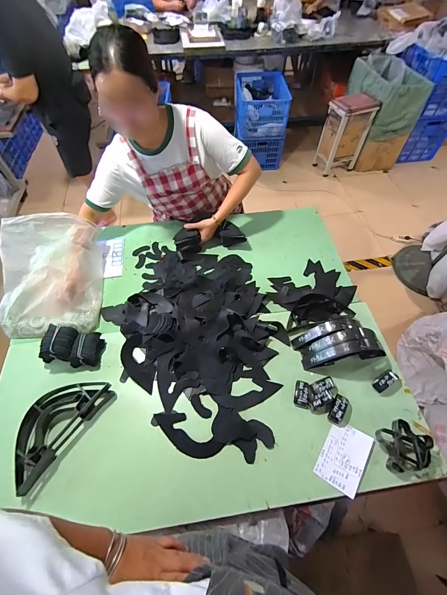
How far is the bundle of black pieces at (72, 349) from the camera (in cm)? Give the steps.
Opposite edges: (40, 342), (103, 353)
Physical span ≈ 19.0 cm
Span in pixels = √((103 − 40)² + (353 − 342)²) = 64 px
Focal length ≈ 270 px
Distance from the camera = focal length × physical span / span in pixels = 270 × 19.0 / 64 = 80.2 cm
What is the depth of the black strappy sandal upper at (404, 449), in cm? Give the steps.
Opposite edges: (376, 440), (433, 440)
Physical span ≈ 14.6 cm
Span in pixels = 433 − 376 = 57 px
Distance from the camera = focal length × physical span / span in pixels = 270 × 14.6 / 57 = 69.2 cm
